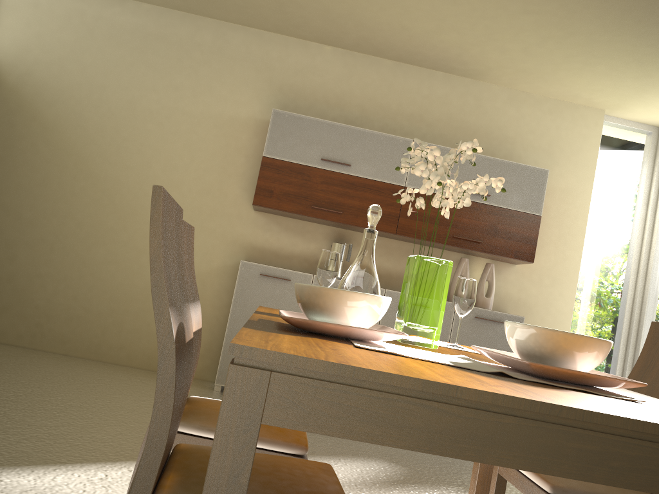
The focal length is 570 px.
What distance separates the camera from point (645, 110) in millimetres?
4993

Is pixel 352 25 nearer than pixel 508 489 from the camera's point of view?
No

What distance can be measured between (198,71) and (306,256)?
5.92 ft

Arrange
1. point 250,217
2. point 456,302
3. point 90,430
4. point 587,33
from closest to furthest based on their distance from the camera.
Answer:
1. point 456,302
2. point 90,430
3. point 587,33
4. point 250,217

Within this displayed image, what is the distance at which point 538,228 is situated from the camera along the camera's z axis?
4653mm

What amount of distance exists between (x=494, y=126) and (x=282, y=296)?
2405mm

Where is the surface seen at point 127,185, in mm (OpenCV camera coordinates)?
(-1669, -507, 4707)

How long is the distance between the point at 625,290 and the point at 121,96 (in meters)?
4.73

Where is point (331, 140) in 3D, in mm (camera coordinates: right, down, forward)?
(13, -847, 4539)

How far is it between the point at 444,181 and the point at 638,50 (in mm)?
3282

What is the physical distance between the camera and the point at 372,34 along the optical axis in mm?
4575

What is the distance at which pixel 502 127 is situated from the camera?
16.5 feet

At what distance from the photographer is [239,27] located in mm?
4881

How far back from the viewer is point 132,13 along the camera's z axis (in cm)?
480

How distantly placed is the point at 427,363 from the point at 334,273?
0.86 metres

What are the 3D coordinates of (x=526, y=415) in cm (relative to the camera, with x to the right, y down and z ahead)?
(29, 25, 83)

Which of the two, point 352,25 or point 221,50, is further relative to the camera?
point 221,50

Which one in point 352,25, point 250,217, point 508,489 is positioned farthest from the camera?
point 250,217

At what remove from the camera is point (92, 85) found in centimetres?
473

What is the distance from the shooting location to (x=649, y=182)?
17.2 feet

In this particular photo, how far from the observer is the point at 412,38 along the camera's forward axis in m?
4.52

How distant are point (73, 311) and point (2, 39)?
2308 millimetres
